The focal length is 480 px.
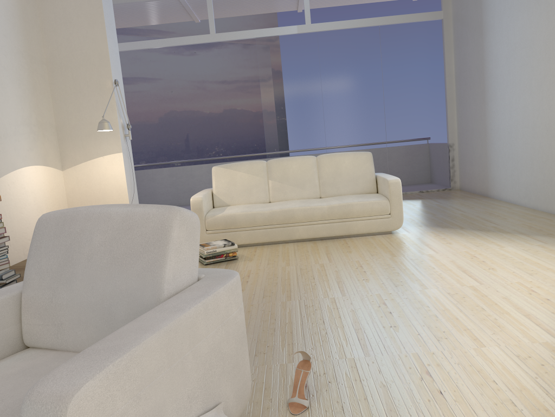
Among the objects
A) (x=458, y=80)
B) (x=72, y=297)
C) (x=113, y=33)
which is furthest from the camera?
(x=458, y=80)

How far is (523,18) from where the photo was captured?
5434mm

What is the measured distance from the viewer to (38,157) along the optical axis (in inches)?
195

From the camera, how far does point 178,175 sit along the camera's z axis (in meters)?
9.16

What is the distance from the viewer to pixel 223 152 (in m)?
13.7

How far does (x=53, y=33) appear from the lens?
17.2ft

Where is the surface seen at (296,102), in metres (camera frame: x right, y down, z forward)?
(0.31, -1.73, 7.87)

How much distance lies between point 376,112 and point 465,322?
5801 mm

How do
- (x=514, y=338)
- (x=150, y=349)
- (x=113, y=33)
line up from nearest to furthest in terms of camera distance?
(x=150, y=349) < (x=514, y=338) < (x=113, y=33)

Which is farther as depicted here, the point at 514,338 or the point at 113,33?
the point at 113,33

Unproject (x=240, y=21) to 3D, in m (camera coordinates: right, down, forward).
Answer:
(-1.11, -5.58, 14.40)

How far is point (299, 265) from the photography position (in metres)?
4.03

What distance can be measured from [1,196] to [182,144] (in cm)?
881

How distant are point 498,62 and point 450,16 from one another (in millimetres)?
1882

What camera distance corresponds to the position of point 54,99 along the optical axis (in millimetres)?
5351

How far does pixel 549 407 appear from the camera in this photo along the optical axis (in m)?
1.72

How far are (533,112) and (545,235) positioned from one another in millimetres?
1827

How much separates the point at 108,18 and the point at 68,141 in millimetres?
1442

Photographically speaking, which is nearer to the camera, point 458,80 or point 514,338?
point 514,338

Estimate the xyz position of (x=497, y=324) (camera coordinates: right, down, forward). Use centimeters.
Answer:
(113, 60, 246)

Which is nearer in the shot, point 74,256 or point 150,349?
point 150,349

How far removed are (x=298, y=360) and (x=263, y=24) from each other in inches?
559

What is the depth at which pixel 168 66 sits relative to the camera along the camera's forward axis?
12556mm
